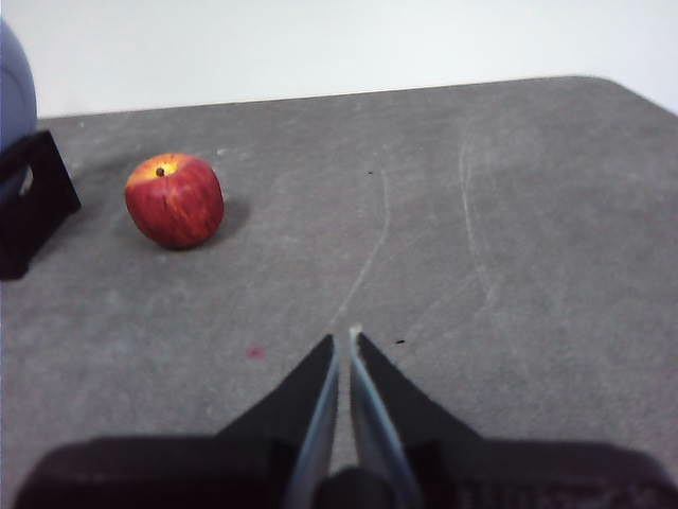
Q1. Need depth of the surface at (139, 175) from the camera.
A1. 14.6 inches.

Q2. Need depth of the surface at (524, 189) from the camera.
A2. 17.4 inches.

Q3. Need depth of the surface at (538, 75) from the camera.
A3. 27.9 inches.

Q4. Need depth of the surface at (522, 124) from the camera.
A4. 22.7 inches.

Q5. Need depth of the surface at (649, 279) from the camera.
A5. 12.8 inches.

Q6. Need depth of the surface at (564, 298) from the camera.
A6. 12.5 inches.

